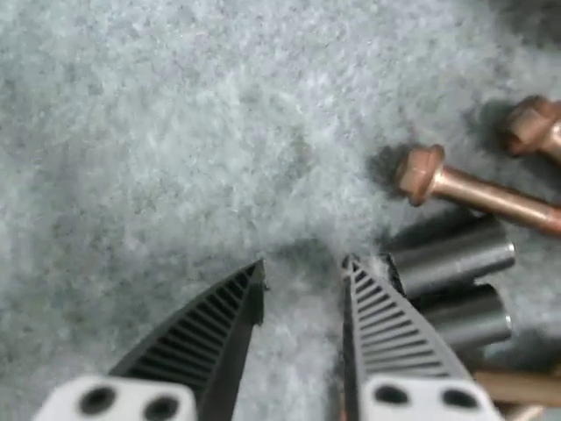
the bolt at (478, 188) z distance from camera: 0.120 m
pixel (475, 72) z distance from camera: 0.127 m
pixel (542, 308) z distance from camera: 0.126 m
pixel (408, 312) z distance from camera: 0.096 m
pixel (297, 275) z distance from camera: 0.137 m
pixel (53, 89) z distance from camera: 0.149 m
